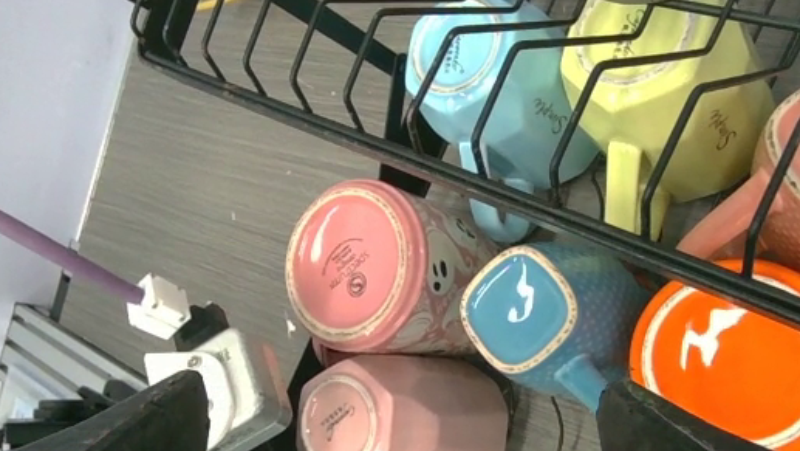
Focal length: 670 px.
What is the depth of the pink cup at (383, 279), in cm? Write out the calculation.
Real size ≈ 7.5 cm
Endpoints: (367, 350), (403, 195)
Size in pixels = √((403 - 367)² + (350 - 195)²) = 159 px
Distance = focal length · real size / size in pixels = 670 · 7.5 / 159 = 31.6 cm
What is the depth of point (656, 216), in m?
0.33
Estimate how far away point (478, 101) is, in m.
0.31
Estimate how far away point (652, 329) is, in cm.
27.5
